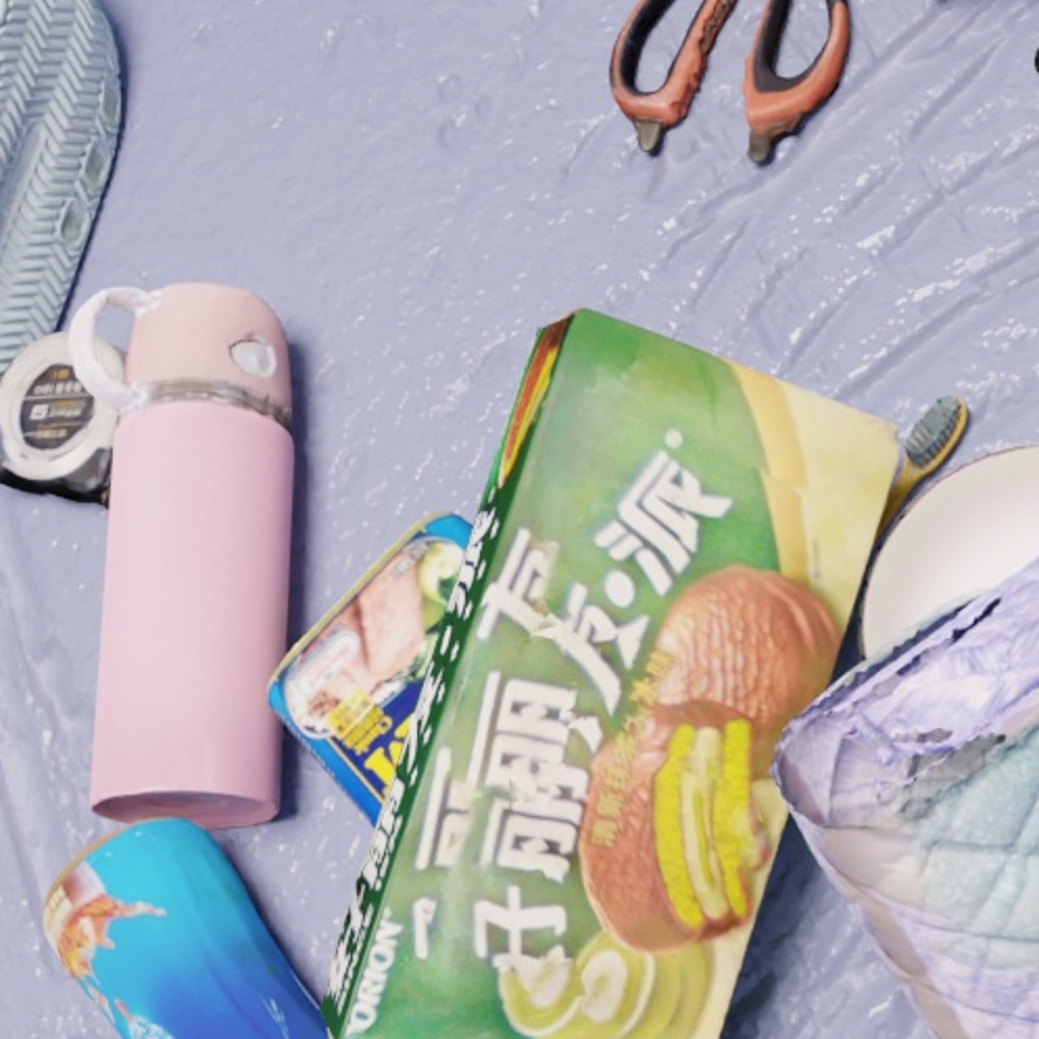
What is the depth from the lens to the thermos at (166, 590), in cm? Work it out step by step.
Opposite edges: (176, 284), (204, 827)
Actual span across the view ≈ 19.9 cm
Apparent span = √((204 - 176)² + (827 - 284)²) = 544 px
Focal length ≈ 1910 px
Distance = focal length · actual span / apparent span = 1910 · 19.9 / 544 = 69.9 cm
